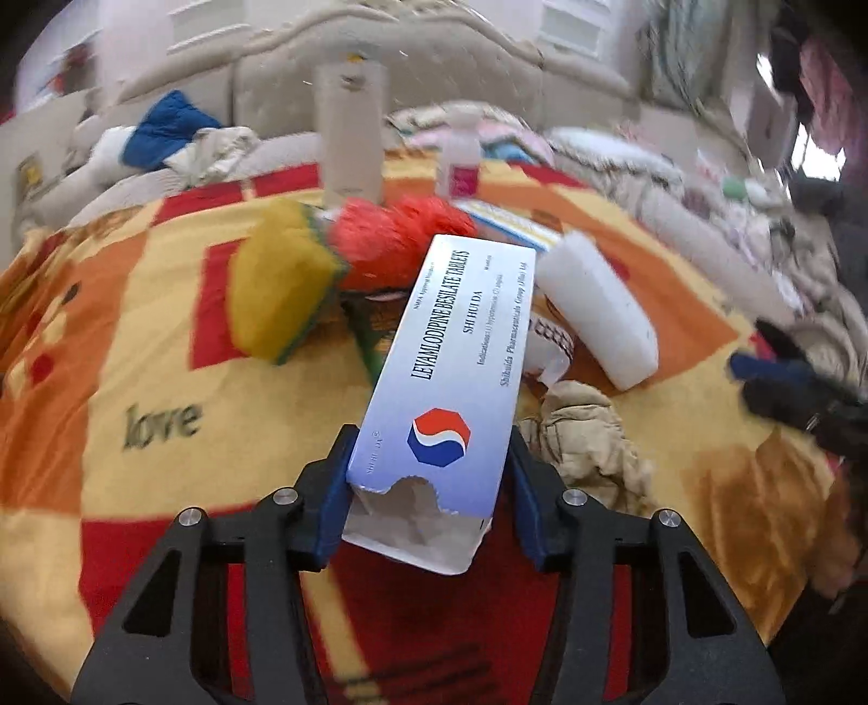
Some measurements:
[request] How wide do my fingers need to spread to hold the tablet box at pixel [429, 454]?
A: 1.6cm
B: 7.3cm
C: 4.4cm
D: 2.6cm
[reply] C
